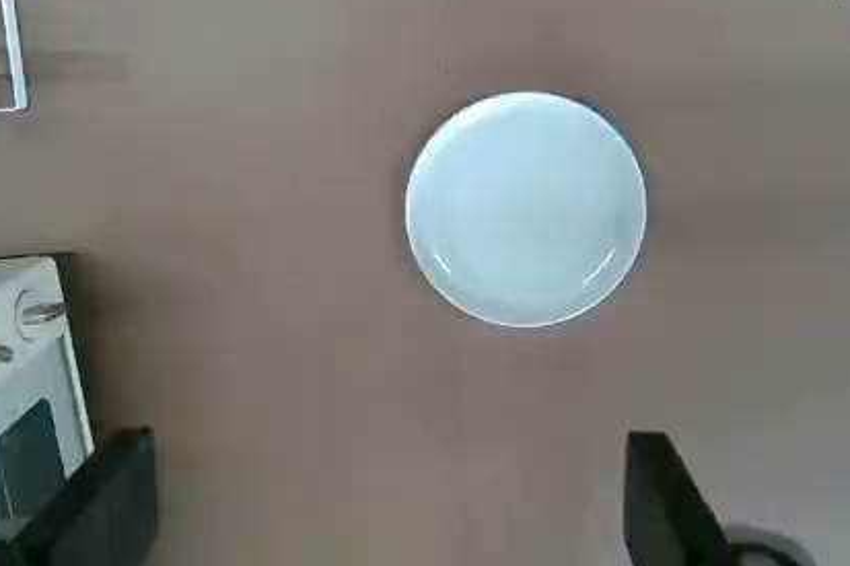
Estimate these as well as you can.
From the lens, the plate is about 62.9 centimetres away.
The real width of the plate is roughly 18.5 centimetres.
